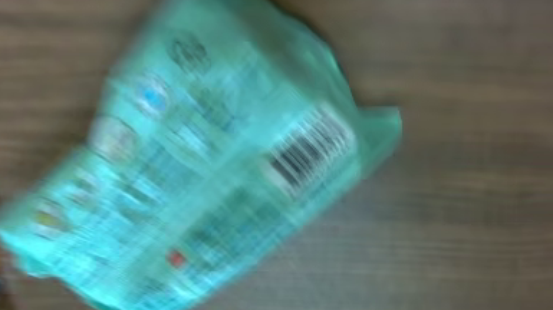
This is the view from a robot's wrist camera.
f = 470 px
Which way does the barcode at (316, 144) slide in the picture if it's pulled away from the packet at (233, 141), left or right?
Right
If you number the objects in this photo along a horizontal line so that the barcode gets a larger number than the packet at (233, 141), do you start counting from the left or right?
Left
